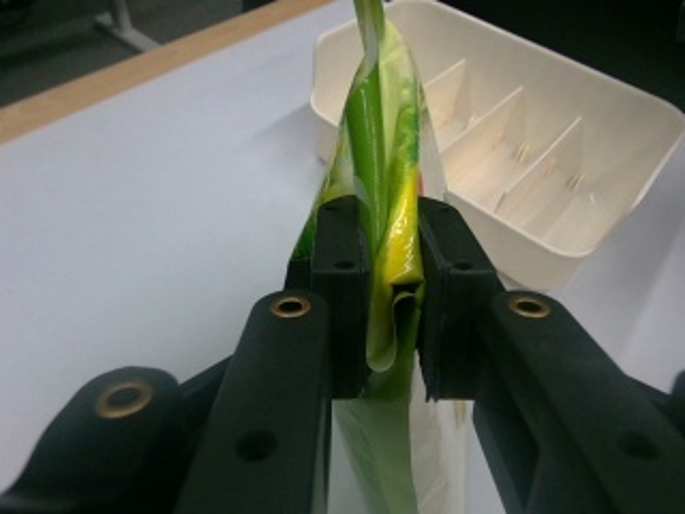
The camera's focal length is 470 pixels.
- Can you see a cream divided tray? Write 1 for yes and 0 for no.
= 1
